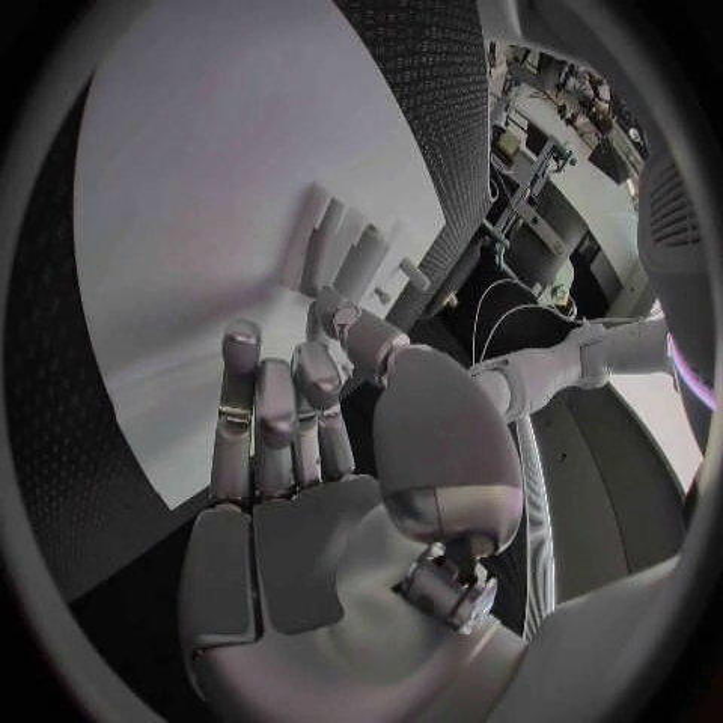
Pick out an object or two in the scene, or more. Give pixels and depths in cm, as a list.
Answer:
- bars [348,258]: 14.7 cm

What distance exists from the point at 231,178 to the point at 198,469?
0.837 ft

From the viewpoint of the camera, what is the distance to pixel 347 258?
0.149 meters

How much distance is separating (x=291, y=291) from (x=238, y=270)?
0.053 metres

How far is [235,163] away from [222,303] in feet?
0.227

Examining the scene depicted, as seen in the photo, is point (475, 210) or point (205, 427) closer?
point (205, 427)

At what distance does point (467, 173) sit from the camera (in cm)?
25.6

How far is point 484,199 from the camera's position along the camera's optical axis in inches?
16.30

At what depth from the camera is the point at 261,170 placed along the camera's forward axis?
3.07 inches

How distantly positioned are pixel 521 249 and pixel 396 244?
4.352 feet

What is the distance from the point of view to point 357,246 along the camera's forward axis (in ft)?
0.461

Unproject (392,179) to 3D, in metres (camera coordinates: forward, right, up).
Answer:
(0.151, 0.032, 0.128)

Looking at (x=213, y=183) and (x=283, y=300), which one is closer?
(x=213, y=183)

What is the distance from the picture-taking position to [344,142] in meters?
0.097

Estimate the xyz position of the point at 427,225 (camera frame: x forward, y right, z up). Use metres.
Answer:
(0.266, 0.105, 0.161)

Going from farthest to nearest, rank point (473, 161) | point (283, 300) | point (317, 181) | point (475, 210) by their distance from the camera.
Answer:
1. point (475, 210)
2. point (473, 161)
3. point (283, 300)
4. point (317, 181)

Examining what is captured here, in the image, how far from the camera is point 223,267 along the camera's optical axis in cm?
9.8

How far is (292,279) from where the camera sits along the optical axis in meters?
0.148
